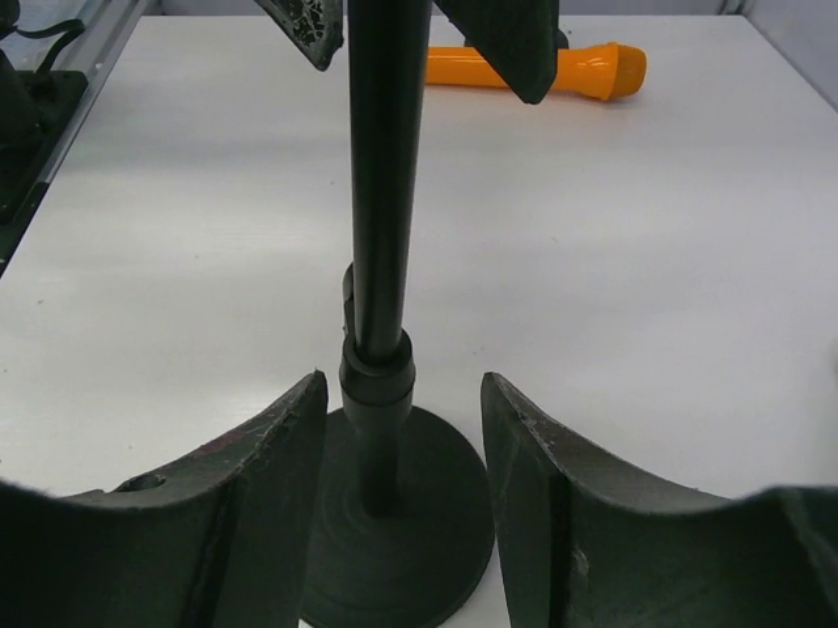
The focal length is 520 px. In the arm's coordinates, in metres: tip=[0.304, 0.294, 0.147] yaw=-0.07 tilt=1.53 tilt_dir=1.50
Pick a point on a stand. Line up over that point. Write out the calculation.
Stand: pixel (402, 533)
Where the gripper would land: (404, 408)
Offset right in the picture ≈ 0.005 m
Offset up in the picture ≈ -0.009 m
Picture right, in the arm's axes = (cos(yaw), sin(yaw)) = (cos(-0.07), sin(-0.07)) = (0.998, -0.070)
Picture up, in the arm's axes = (-sin(yaw), cos(yaw)) = (0.070, 0.998)
Move = offset right * picture right + offset up * picture up = 0.005 * (0.998, -0.070) + (-0.009) * (0.070, 0.998) = (0.004, -0.009) m
New position = tip + move = (0.304, 0.294) + (0.004, -0.009) = (0.308, 0.285) m
Distance to move = sqrt(0.004^2 + (-0.009)^2) = 0.010 m
Lined up to begin with (within 0.02 m)? 0.010 < 0.02, so yes
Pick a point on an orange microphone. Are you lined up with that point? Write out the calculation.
Orange microphone: pixel (609, 71)
Where the gripper would land: (404, 408)
Offset right in the picture ≈ 0.179 m
Offset up in the picture ≈ 0.377 m
Picture right, in the arm's axes = (cos(yaw), sin(yaw)) = (cos(-0.07), sin(-0.07)) = (0.998, -0.070)
Picture up, in the arm's axes = (-sin(yaw), cos(yaw)) = (0.070, 0.998)
Move = offset right * picture right + offset up * picture up = 0.179 * (0.998, -0.070) + 0.377 * (0.070, 0.998) = (0.205, 0.364) m
New position = tip + move = (0.304, 0.294) + (0.205, 0.364) = (0.509, 0.658) m
Distance to move = sqrt(0.205^2 + 0.364^2) = 0.418 m
Lined up (within 0.02 m)? 0.418 >= 0.02, so no
